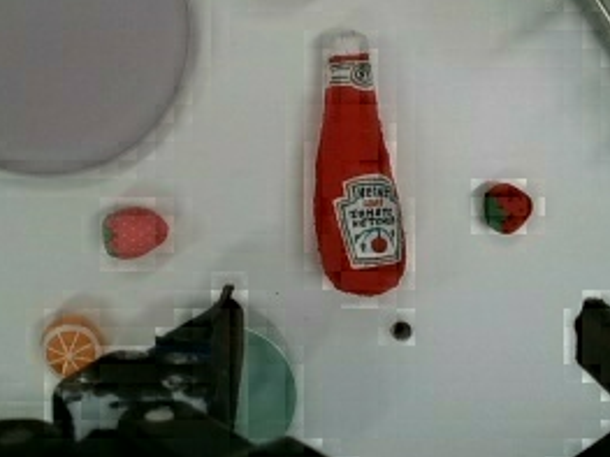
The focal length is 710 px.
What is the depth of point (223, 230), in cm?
60.4
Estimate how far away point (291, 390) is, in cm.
58.5
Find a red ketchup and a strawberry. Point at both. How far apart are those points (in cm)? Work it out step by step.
Red ketchup: at (358, 207), depth: about 54.1 cm
Strawberry: at (135, 228), depth: about 57.6 cm
Gap across the image: about 17.6 cm
Depth gap = 57.6 - 54.1 = 3.5 cm
Total distance = sqrt(gap across the image^2 + depth gap^2) = sqrt(17.6^2 + 3.5^2) = 17.9 cm
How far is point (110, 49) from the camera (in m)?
0.55
